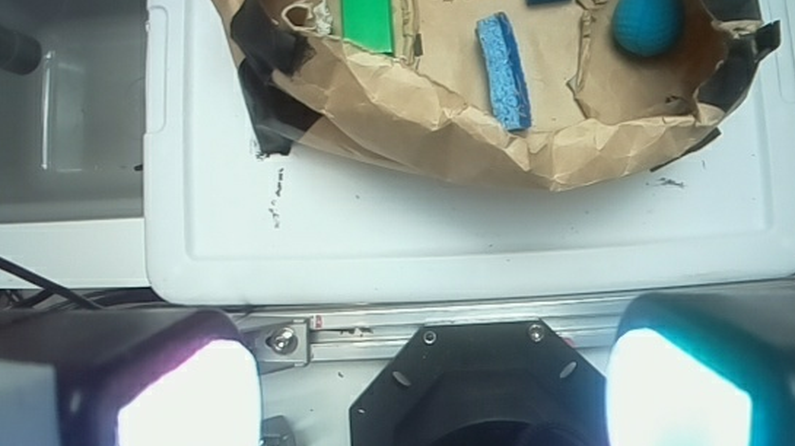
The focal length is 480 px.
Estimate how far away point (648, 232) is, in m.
0.283
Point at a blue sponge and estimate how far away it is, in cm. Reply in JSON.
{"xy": [493, 31], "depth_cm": 27.5}
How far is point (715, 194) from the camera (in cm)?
28.4
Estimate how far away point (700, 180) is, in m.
0.285
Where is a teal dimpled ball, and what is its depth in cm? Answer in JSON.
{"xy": [649, 12], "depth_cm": 25.8}
